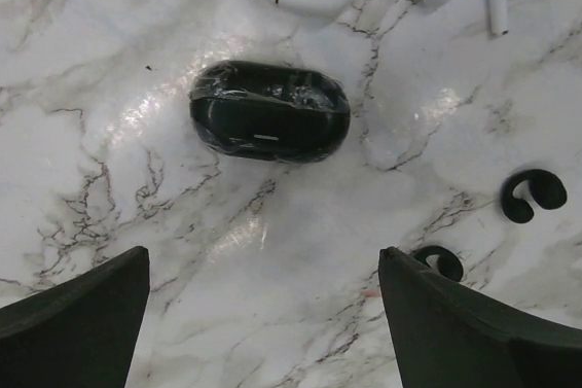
(1) Looking at this photo, what's the depth of the black oval charging case near <254, 111>, in inches?
Solution: about 6.3in
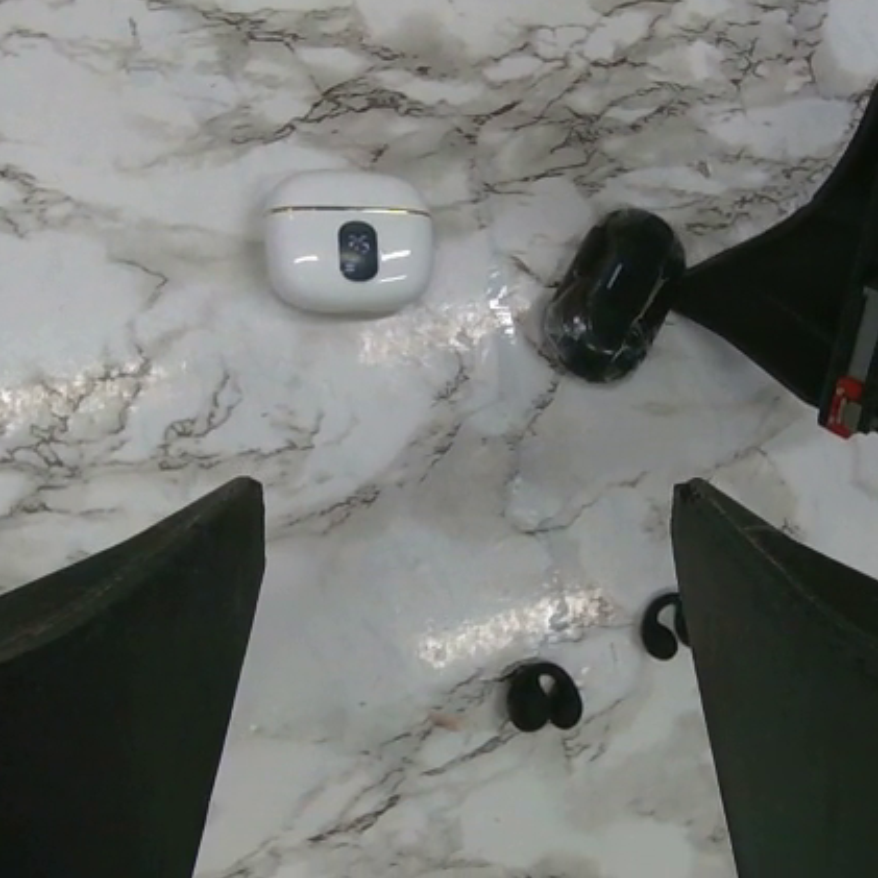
(2) Looking at this photo, what's the depth of the white charging case near <347, 232>, in inches?
Solution: about 10.0in
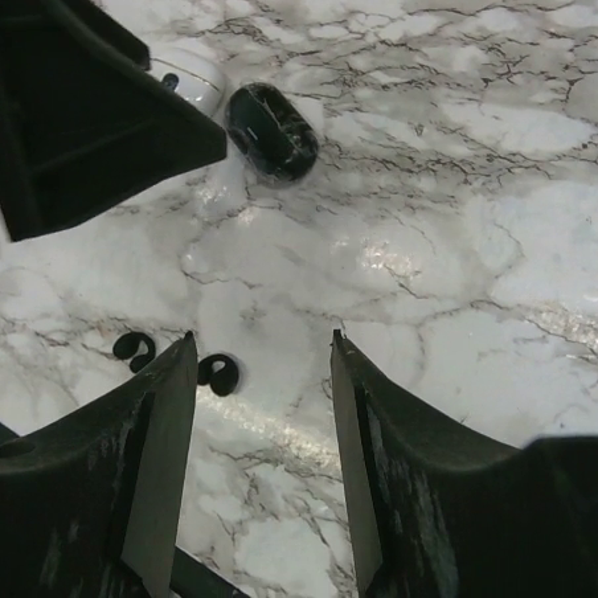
(3) Looking at this photo, what's the depth of the small black oval charging case near <267, 128>, in inches?
Solution: about 11.4in
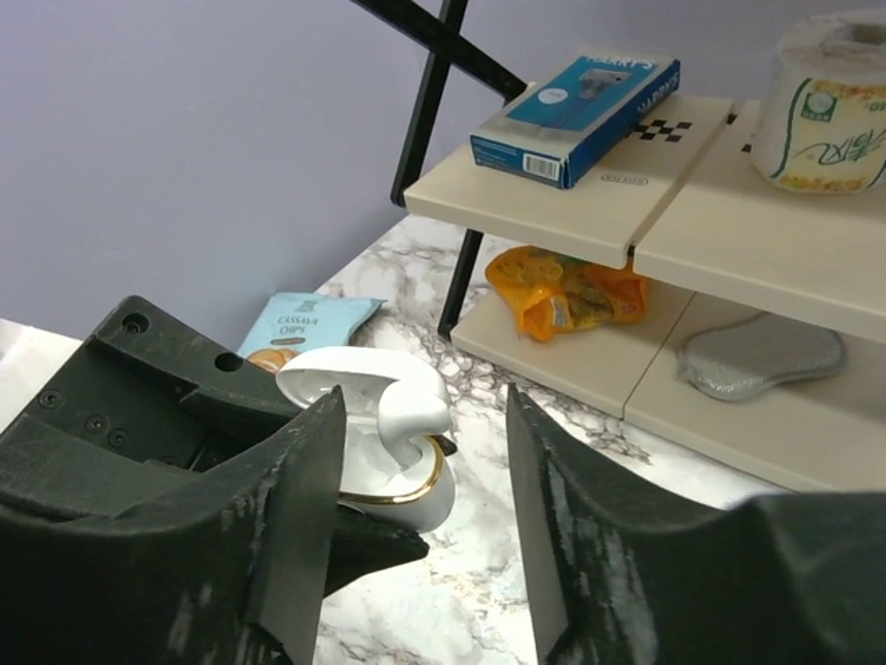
(4) Looking at this photo, what's the depth of the white charging case near <402, 484>, in inches?
Solution: about 5.6in
